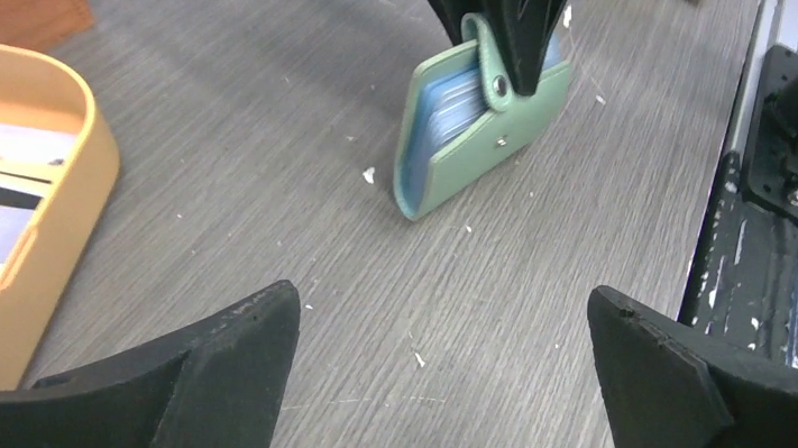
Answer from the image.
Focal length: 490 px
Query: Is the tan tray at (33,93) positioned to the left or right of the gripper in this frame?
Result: It's left for the tan tray at (33,93).
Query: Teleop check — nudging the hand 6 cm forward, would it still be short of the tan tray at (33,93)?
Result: yes
